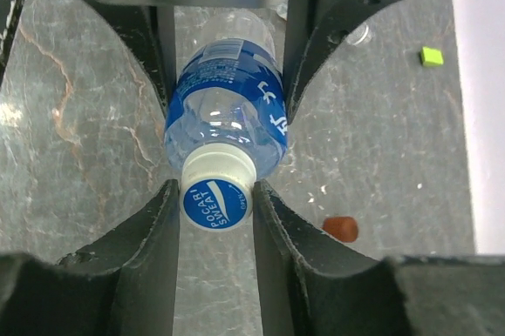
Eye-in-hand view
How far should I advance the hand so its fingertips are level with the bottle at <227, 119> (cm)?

3.2 centimetres

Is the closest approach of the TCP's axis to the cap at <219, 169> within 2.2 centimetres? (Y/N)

Y

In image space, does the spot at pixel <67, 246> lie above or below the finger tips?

below

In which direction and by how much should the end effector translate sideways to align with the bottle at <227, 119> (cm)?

right 0.4 centimetres

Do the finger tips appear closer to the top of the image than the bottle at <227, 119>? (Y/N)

N

